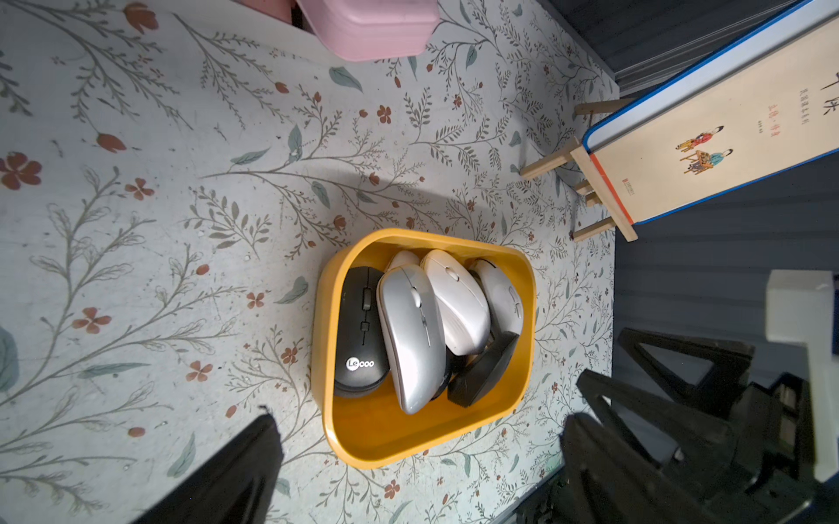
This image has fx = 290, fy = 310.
Prompt: Suppose you skip the mice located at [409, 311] except when it is farther from the camera than the wooden easel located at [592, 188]. Do you skip the mice?
Response: Yes

Prompt: Which side of the wooden easel is the midpoint between the wooden easel and the mice, left or right?
Response: Left

Prompt: If the mice and the wooden easel swapped places, would the mice look smaller to the camera afterward?
Response: Yes

